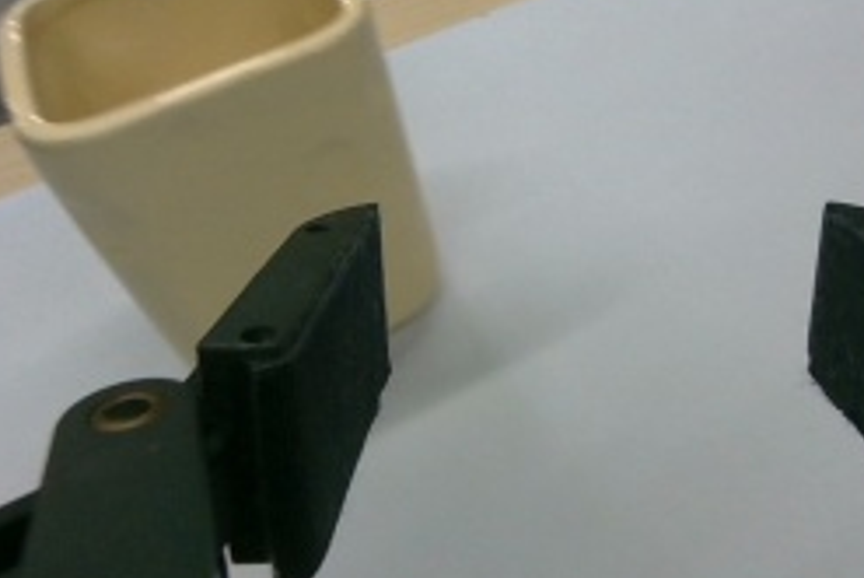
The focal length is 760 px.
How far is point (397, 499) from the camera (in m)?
0.210
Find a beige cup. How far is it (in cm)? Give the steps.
Position in the image: (148, 113)
Endpoints: (61, 197), (394, 102)
Apparent size = √((394 - 61)² + (197 - 102)²) = 346 px
Real size ≈ 7.9 cm
Distance = focal length × real size / apparent size = 760 × 7.9 / 346 = 17.4 cm
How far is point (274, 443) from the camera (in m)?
0.071
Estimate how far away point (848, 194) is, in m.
0.275
